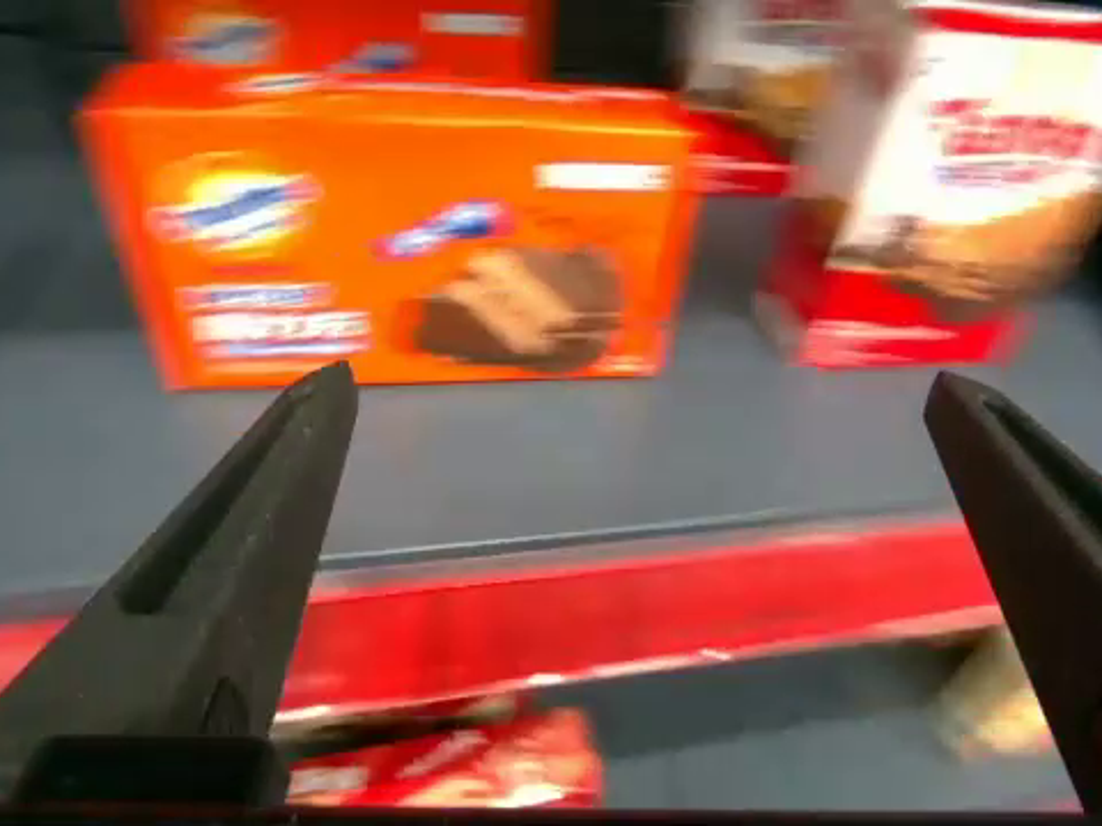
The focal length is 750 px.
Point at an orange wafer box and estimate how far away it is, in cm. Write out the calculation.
Pixel: (421, 228)
Edge pixels: (387, 81), (387, 382)
Size in pixels = 382 - 81 = 301 px
Actual size ~ 10.9 cm
Distance = focal length * actual size / size in pixels = 750 * 10.9 / 301 = 27.2 cm
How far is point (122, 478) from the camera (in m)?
0.25
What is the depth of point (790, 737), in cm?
68.1
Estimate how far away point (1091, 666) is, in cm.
8.2
